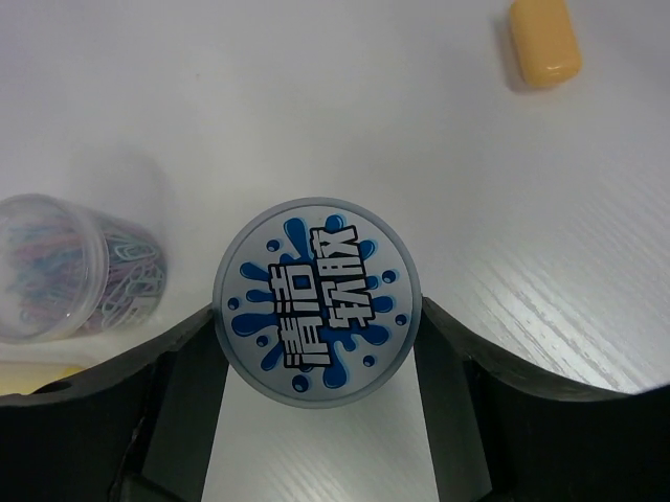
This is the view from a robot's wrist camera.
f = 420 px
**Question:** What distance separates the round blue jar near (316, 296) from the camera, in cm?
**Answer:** 12.1 cm

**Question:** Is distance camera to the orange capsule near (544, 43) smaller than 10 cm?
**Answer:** no

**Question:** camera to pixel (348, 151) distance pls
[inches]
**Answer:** 7.8 in

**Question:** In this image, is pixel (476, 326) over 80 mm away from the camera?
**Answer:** yes

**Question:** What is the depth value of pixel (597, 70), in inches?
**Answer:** 7.3 in

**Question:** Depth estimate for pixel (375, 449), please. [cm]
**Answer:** 17.8 cm

